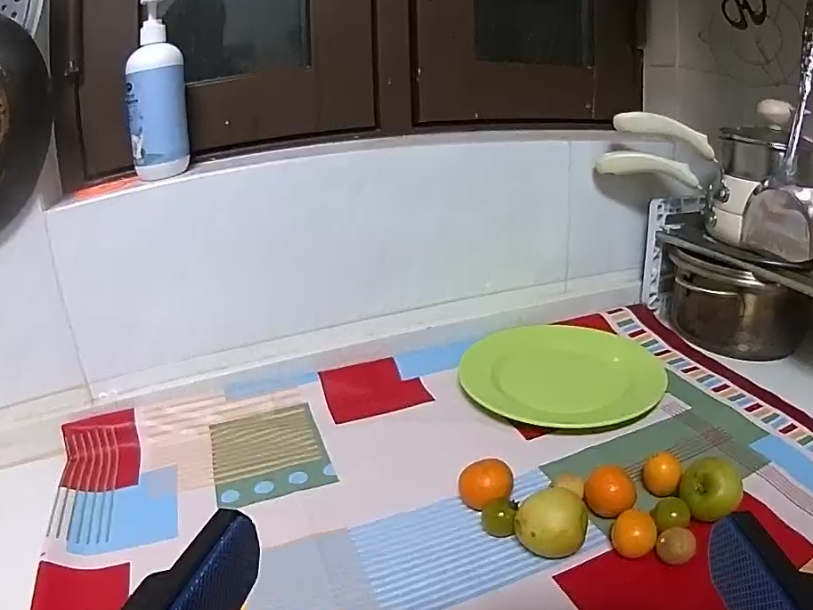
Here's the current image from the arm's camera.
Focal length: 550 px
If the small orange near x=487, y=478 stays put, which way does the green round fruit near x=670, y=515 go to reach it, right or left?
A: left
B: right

A

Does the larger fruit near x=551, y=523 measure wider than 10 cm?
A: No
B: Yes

A

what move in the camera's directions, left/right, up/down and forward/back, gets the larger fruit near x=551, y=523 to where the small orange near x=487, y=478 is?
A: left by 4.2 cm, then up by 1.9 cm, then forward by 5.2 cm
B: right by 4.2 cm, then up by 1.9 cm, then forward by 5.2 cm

A

